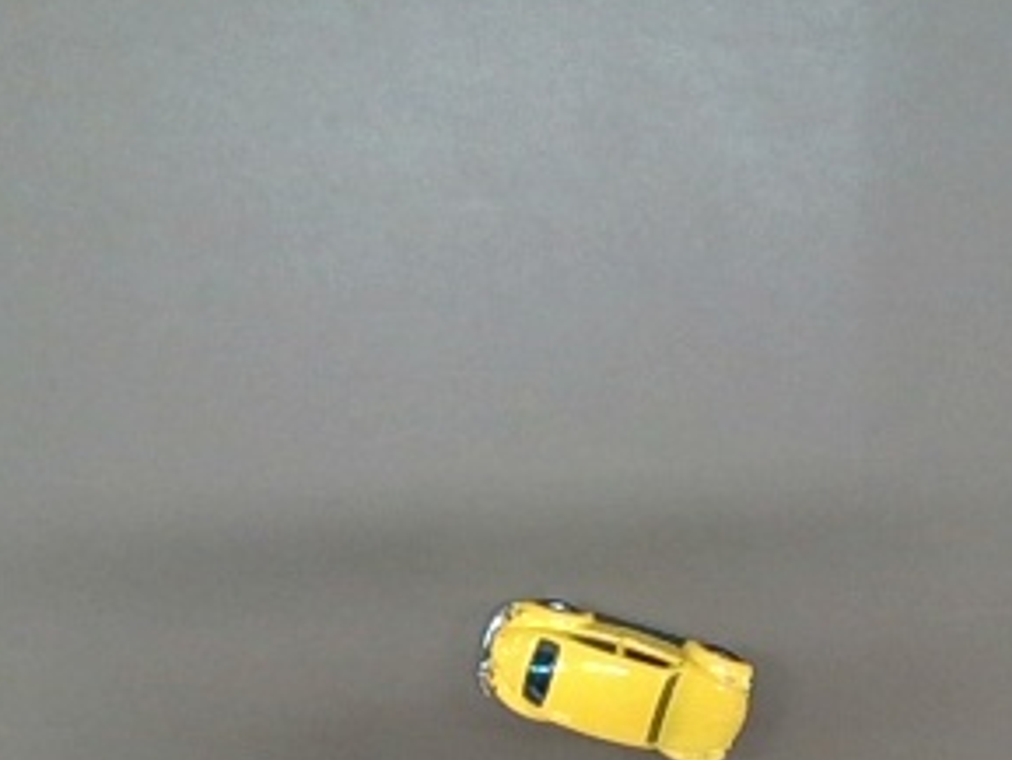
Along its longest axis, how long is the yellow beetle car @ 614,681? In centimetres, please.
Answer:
My estimate is 10.7 cm.
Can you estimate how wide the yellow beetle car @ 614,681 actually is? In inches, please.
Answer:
Around 1.8 in, I'd say.
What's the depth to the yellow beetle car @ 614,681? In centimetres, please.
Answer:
It's about 52.3 cm away.
